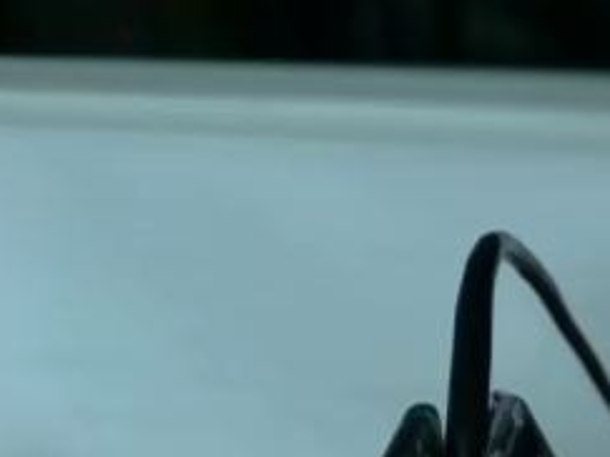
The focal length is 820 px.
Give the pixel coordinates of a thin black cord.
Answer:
(535,295)

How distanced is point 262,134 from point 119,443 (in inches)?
13.50

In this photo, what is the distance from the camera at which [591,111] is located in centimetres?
44.3

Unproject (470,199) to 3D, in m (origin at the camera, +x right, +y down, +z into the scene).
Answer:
(0.103, -0.018, 0.496)

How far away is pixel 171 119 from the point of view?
1.725 feet

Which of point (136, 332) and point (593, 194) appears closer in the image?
point (593, 194)

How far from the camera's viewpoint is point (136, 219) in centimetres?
57.9

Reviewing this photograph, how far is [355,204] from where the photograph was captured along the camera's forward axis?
0.521 m

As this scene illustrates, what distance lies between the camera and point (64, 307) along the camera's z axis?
64.9 centimetres

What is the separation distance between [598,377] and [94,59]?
16.44 inches

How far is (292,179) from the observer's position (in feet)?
1.721

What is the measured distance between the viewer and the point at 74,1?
0.583m

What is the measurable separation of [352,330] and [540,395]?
142 mm

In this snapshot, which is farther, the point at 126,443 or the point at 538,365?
the point at 126,443

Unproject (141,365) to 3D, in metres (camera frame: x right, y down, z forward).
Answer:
(-0.121, 0.104, 0.664)

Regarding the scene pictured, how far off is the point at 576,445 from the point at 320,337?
0.206 meters

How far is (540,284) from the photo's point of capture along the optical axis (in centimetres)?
51.1

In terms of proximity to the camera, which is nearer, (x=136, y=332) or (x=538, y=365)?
(x=538, y=365)
